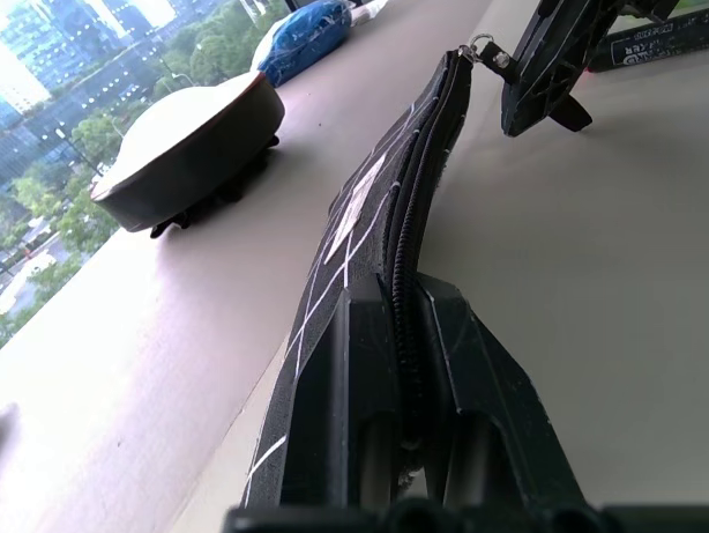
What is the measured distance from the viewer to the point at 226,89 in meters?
0.409

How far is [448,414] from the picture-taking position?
0.205 feet

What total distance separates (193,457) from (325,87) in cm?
44.1

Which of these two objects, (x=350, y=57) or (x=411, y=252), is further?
(x=350, y=57)

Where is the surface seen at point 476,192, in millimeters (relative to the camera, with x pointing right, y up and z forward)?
(64, 39, 241)

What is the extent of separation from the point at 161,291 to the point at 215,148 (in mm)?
122

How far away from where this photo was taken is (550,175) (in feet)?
0.727

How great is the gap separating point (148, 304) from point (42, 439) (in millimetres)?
111

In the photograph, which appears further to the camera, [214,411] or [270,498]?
[214,411]

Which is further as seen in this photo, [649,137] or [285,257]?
[285,257]

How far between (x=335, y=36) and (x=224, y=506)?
53.6 cm

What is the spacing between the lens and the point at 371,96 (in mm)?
418

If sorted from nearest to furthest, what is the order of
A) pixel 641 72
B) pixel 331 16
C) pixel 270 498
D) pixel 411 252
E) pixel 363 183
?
pixel 270 498 → pixel 411 252 → pixel 363 183 → pixel 641 72 → pixel 331 16

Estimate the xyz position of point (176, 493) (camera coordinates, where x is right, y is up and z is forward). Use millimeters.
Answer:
(-81, -103, 205)

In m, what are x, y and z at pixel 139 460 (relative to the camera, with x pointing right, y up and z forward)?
(-0.111, -0.101, 0.233)

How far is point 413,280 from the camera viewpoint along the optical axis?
86 millimetres

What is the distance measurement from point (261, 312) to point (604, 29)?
0.216 metres

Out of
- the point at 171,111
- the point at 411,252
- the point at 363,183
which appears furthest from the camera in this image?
the point at 171,111

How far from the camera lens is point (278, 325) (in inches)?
9.89

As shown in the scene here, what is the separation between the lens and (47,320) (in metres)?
0.447

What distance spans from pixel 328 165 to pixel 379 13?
41.6 cm

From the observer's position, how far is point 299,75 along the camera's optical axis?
2.074 ft

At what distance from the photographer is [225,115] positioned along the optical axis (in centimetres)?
36.8
